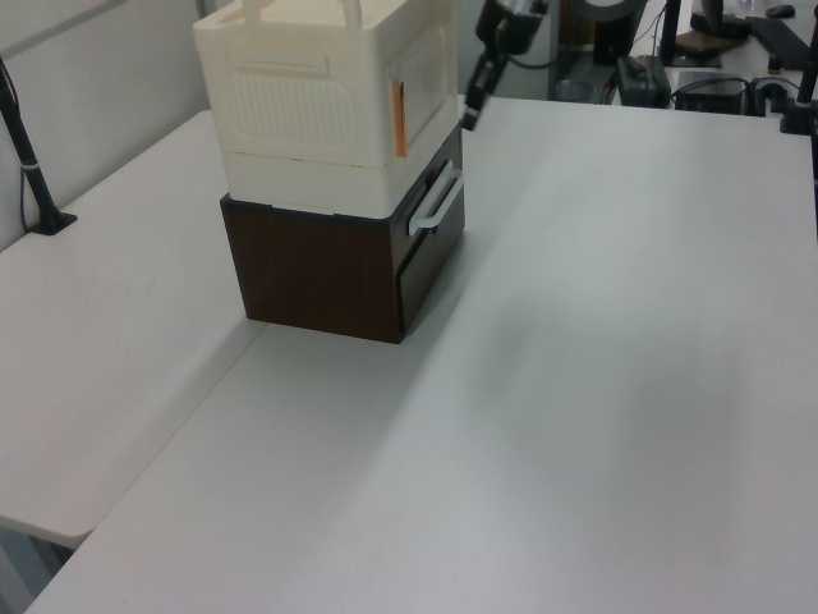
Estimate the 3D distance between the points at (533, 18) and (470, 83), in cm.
10.9
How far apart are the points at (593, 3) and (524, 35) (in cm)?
15.5
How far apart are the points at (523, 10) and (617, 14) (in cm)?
14.1
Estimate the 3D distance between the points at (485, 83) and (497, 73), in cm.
4.0
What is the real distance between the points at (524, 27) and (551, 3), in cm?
4.1
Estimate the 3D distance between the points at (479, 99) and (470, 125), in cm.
6.7
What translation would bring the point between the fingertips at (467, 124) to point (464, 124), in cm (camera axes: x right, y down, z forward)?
-0.4, 0.1, -0.6
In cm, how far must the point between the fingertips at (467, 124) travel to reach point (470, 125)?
1.6
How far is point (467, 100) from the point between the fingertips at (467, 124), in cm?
6.1
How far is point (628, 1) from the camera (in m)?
0.809
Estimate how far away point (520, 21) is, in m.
0.948
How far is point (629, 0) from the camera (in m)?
0.808
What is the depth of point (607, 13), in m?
0.826
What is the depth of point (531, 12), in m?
0.932
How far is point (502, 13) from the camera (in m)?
0.948
